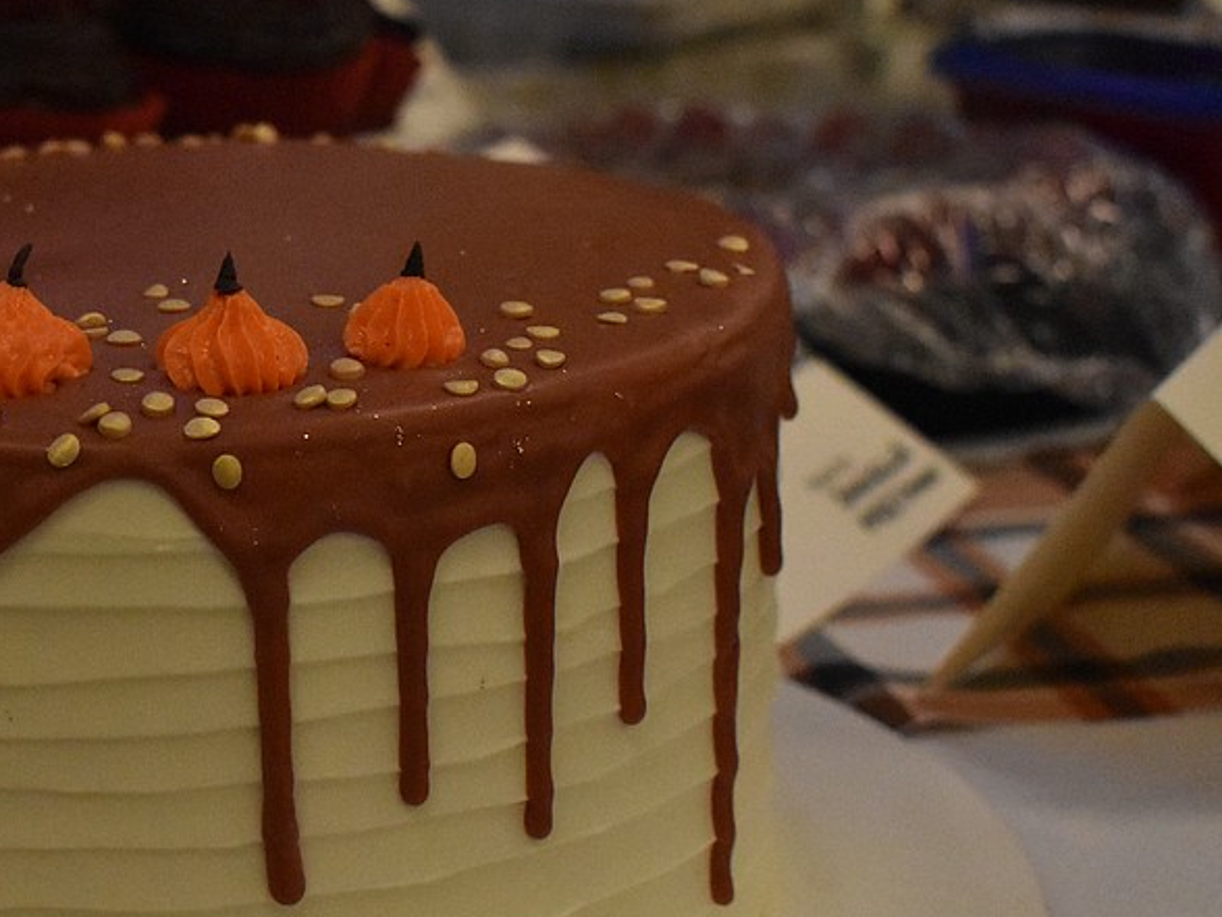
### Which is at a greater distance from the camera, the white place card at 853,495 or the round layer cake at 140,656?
The farther one is the white place card.

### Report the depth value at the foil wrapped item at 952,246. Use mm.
It's roughly 914 millimeters from the lens.

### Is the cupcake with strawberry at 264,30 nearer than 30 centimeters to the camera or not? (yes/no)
no

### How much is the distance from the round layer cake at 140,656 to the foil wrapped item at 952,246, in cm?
Roughly 39.8 centimeters in a straight line.

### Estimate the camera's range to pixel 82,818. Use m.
Close to 0.581 meters.

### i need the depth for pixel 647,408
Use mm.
Roughly 601 millimeters from the viewpoint.

